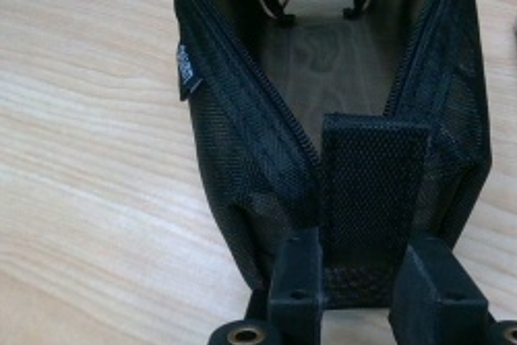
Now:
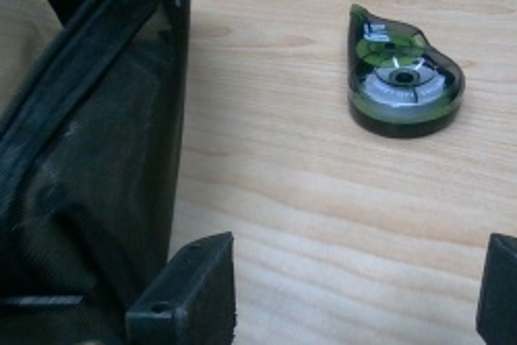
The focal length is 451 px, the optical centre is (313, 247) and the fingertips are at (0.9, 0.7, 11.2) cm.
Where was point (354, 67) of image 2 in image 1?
out of view
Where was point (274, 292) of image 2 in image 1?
[511, 294]
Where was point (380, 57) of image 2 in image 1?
out of view
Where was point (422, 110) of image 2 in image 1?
out of view
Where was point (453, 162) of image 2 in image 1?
out of view
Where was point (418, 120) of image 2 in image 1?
out of view
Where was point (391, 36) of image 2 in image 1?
out of view
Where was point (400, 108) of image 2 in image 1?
out of view
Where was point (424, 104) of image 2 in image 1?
out of view
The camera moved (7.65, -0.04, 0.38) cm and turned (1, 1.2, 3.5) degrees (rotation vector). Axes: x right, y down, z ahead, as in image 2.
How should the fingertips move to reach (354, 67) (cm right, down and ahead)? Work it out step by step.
Same point in image 1: out of view, so can't triangulate
Depth by eye ≈ 20.1 cm
Right of the camera = (x − centre x) × depth / focal length = (354 − 313) × 20.1 / 451 = 1.8 cm
Down from the camera = (y − centre y) × depth / focal length = (67 − 247) × 20.1 / 451 = -8.0 cm
Offset = (right, down, depth) − fingertips = (1.8, -8.0, 20.1) − (0.9, 0.7, 11.2) = (0.9, -8.7, 8.9) cm
Would the fingertips close on that exact spot? no
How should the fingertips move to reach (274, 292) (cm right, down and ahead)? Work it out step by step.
Same point in image 1: (511, 294)
Lens distortion: small
Without the rotation = (511, 294) rotated by (-1, -1.2, -3.5) degrees = (503, 290)
Shift in x = 503 − 274 = 229 px
Pixels from centre = 503 − 313 = 190 px
Depth = (focal length × move right − pixels from centre × move ahead) / shift = (451 × 7.65 − 190 × 0.38) / 229 = (3450.15 − 72.2) / 229 = 3377.95 / 229 = 14.8 cm
Right of the camera = (x − centre x) × depth / focal length = (274 − 313) × 14.8 / 451 = -1.3 cm
Down from the camera = (y − centre y) × depth / focal length = (292 − 247) × 14.8 / 451 = 1.5 cm
Offset = (right, down, depth) − fingertips = (-1.3, 1.5, 14.8) − (0.9, 0.7, 11.2) = (-2.2, 0.8, 3.6) cm
Would the fingertips close on that exact spot? no
